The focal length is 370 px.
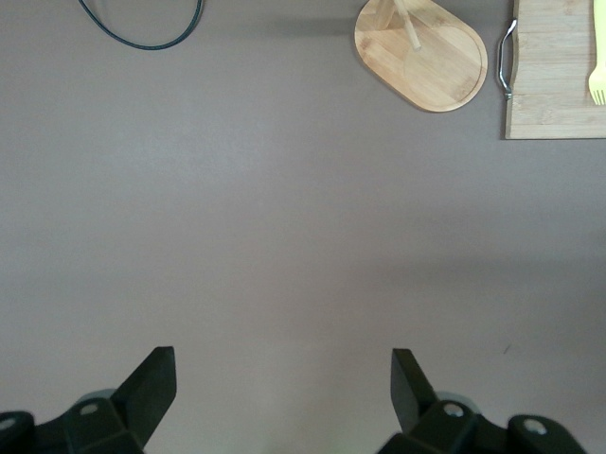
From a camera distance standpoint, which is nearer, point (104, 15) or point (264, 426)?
point (104, 15)

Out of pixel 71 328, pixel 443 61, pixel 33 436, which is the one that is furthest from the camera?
pixel 71 328

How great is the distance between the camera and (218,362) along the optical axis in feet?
2.168

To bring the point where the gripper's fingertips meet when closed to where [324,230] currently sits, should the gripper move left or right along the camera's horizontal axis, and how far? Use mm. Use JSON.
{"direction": "right", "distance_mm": 41}

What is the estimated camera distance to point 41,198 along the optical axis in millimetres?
628

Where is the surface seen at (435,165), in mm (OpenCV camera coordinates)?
(210, -106, 596)

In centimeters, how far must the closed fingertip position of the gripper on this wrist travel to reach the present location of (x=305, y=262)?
46.3

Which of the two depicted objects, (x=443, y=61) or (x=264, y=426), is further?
(x=264, y=426)

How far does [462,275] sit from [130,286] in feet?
1.894

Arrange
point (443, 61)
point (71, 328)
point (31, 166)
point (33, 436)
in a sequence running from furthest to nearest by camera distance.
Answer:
1. point (71, 328)
2. point (31, 166)
3. point (443, 61)
4. point (33, 436)

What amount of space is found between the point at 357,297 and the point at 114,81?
1.774ft

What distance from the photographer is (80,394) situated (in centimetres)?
68.2

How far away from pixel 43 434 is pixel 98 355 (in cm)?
66.8

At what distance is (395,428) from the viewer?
26.27 inches

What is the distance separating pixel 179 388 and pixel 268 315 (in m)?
0.221

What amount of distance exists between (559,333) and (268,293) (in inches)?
19.97

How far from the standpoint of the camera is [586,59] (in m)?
0.547

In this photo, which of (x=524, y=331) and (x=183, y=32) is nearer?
(x=183, y=32)

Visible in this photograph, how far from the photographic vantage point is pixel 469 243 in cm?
61.2

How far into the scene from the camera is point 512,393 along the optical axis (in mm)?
648

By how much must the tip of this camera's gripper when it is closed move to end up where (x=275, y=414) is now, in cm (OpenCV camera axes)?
(-4.7, 27.6, 50.8)

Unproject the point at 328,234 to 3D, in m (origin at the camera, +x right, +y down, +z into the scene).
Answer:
(0.037, 0.005, 0.619)

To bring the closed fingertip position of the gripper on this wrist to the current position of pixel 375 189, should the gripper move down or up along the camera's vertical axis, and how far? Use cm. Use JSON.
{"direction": "up", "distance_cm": 13.1}

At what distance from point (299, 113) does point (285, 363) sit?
43.4cm

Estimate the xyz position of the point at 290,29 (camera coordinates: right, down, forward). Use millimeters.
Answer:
(-25, -317, 574)

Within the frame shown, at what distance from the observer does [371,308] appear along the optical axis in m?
0.635

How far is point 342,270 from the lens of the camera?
2.058ft
